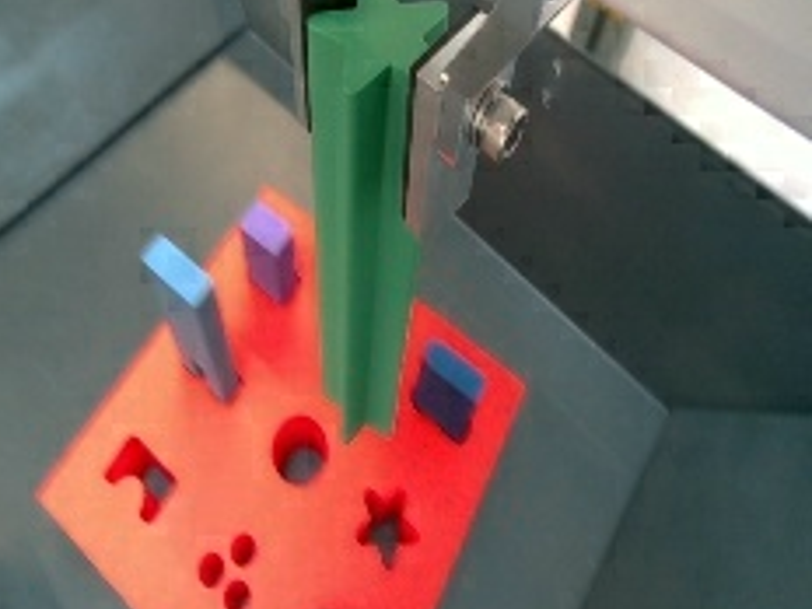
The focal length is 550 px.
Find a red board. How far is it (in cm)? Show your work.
Position in the image: (225, 568)
Edge pixels: (133, 361), (440, 593)
Size in the image = √((440 - 133)² + (593 - 361)²) = 385 px
Physical size ≈ 23.1 cm
Distance = focal length × physical size / size in the image = 550 × 23.1 / 385 = 33.0 cm
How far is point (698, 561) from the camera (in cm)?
33.7
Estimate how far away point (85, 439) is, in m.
0.354
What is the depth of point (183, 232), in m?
0.482
